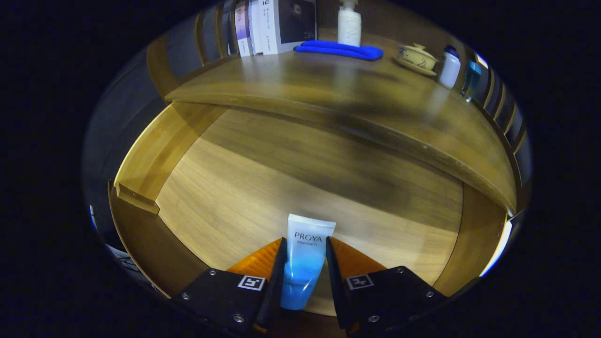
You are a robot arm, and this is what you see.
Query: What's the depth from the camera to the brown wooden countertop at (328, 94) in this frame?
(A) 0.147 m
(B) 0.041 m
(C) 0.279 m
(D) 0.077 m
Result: D
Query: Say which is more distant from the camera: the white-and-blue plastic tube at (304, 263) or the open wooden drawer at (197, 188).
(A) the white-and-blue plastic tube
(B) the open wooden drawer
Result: B
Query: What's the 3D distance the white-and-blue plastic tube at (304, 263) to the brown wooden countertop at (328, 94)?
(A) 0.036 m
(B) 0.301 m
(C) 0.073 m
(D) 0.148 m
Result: D
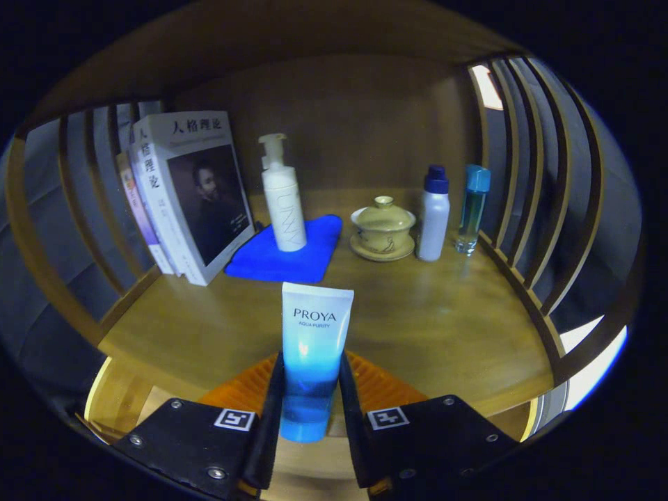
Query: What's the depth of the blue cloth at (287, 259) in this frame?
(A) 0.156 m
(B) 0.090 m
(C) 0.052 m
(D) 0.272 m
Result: D
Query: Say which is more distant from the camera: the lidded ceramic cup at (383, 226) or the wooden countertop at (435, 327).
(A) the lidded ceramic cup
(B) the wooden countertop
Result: A
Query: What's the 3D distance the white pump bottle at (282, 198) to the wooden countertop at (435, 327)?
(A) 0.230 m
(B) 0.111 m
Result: A
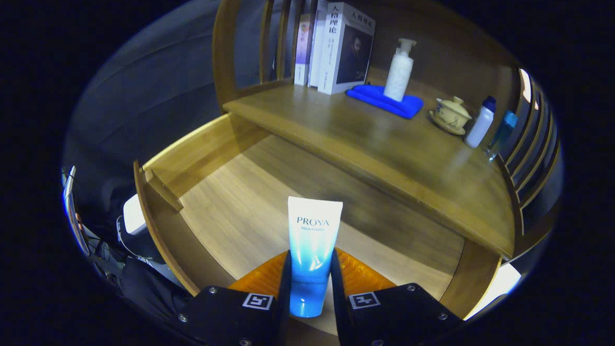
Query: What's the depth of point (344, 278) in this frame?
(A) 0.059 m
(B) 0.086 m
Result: B
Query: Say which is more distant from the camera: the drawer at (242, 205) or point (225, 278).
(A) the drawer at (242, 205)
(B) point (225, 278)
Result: A
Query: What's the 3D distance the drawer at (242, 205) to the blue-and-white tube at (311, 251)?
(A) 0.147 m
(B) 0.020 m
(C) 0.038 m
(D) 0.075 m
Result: A
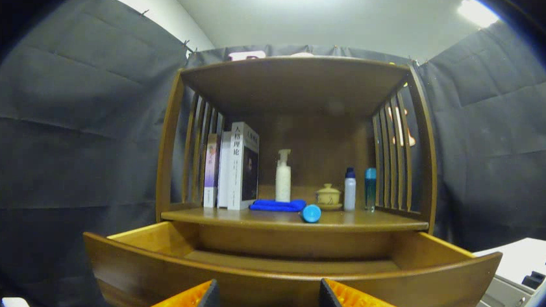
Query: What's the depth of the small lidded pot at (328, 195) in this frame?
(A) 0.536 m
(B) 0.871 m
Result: A
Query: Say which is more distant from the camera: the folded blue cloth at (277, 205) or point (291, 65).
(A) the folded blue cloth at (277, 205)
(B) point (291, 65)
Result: A
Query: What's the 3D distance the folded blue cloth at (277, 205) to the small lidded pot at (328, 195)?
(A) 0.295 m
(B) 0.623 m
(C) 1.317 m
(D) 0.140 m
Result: D
